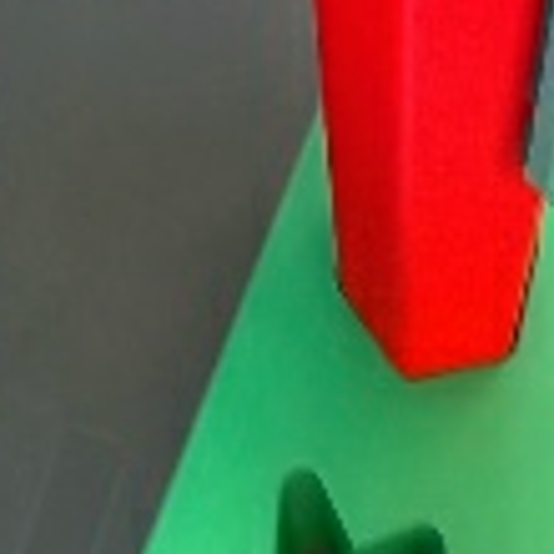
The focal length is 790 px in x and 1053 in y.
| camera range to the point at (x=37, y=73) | 31.0 cm. |
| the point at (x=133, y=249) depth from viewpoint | 27.5 cm. |
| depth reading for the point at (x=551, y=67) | 11.3 cm. |
